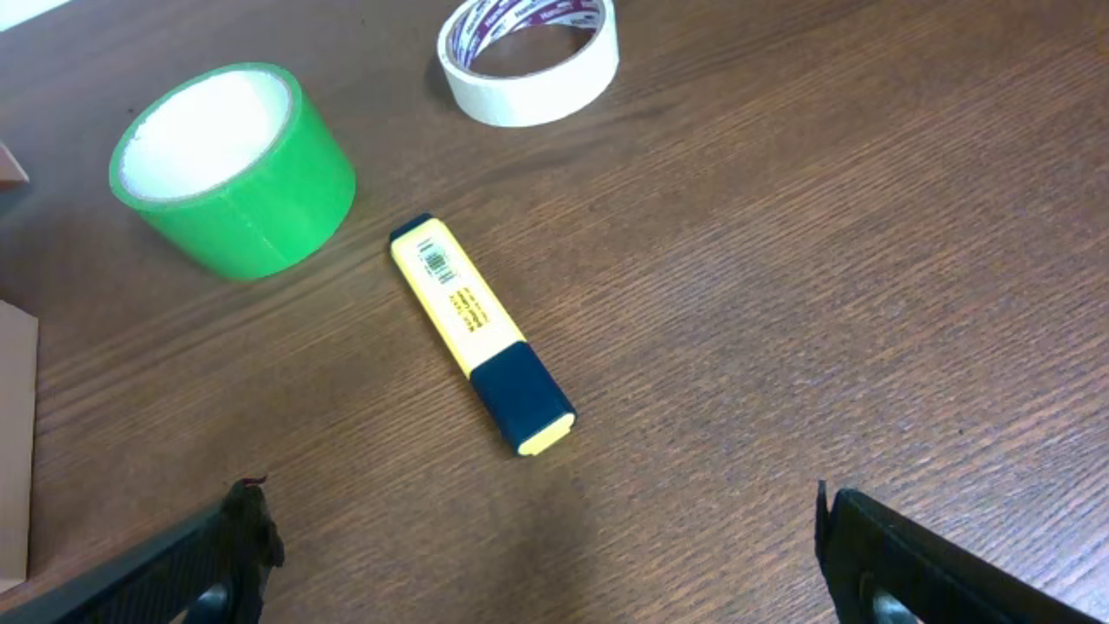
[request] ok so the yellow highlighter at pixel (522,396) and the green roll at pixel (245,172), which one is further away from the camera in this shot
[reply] the green roll
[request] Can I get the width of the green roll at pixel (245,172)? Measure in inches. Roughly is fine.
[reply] about 3 inches
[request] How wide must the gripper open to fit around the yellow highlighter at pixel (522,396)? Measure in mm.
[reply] about 23 millimetres
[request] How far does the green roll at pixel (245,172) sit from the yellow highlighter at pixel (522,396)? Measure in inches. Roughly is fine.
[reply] about 6 inches
